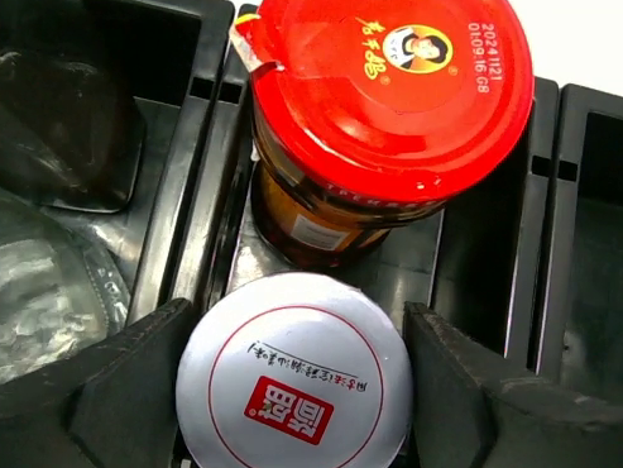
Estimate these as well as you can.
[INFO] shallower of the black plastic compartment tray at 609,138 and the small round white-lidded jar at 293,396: small round white-lidded jar
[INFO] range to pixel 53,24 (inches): 6
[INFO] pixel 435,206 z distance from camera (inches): 5
